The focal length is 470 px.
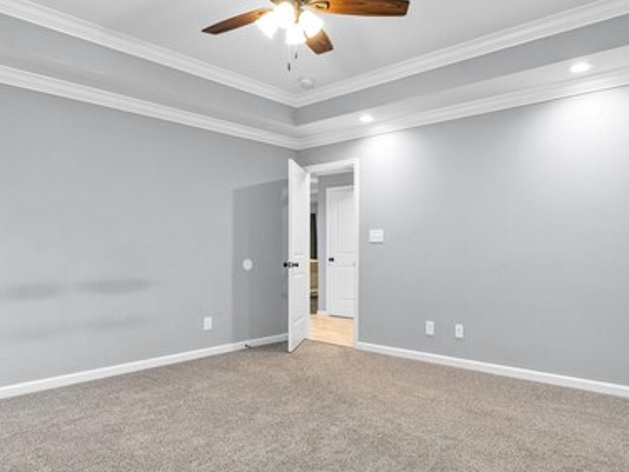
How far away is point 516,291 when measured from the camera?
388cm

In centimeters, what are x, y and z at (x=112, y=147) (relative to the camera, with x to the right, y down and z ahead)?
(-175, -77, 430)

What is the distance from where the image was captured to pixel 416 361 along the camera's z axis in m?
4.51

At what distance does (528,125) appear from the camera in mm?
3843

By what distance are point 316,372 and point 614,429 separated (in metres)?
2.34

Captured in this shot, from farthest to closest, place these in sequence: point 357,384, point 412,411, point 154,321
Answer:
1. point 154,321
2. point 357,384
3. point 412,411

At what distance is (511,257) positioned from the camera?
3.92 meters

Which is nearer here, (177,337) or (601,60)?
(601,60)

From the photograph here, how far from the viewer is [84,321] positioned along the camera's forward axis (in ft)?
13.3

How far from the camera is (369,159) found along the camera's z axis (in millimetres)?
5040

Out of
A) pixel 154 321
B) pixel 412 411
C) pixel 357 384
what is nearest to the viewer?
pixel 412 411

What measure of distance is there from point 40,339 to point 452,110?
13.1ft

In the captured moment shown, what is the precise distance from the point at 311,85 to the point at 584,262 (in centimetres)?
298

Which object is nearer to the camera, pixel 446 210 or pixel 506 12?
pixel 506 12

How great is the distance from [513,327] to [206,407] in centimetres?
257

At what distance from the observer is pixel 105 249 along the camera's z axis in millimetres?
4206

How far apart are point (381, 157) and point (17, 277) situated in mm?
3387

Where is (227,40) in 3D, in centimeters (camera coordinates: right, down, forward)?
(-66, -152, 378)

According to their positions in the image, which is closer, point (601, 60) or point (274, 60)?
point (601, 60)

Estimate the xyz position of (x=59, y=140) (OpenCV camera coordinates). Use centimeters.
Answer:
(-204, -76, 400)

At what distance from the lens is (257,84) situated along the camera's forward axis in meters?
4.70

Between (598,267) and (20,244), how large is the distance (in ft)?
14.6

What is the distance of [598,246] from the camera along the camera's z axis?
3433 millimetres
